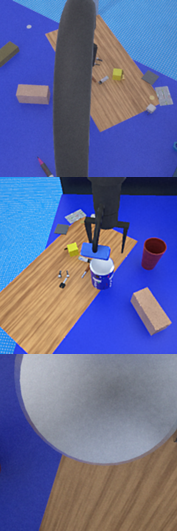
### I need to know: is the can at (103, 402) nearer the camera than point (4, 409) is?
yep

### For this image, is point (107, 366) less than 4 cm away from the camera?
nope

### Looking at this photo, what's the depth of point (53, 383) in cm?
Point (53, 383) sits about 9.0 cm away.

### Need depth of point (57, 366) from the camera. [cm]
I'd estimate 8.7 cm.

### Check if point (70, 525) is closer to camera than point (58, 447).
nope

